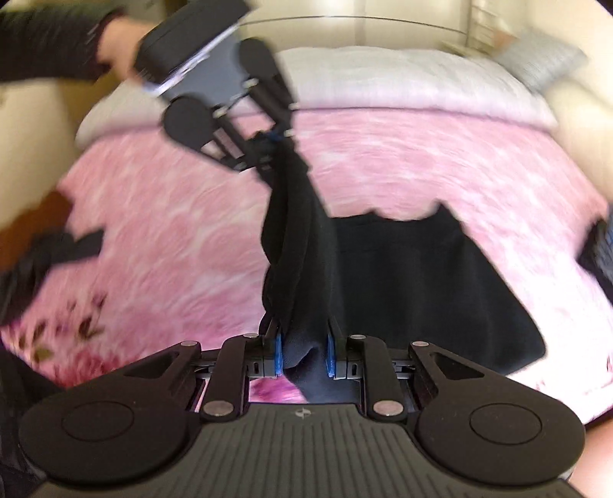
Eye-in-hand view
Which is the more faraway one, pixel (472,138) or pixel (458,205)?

pixel (472,138)

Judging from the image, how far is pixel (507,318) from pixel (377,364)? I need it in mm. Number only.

400

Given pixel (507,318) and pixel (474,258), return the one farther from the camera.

pixel (474,258)

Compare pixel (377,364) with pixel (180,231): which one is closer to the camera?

pixel (377,364)

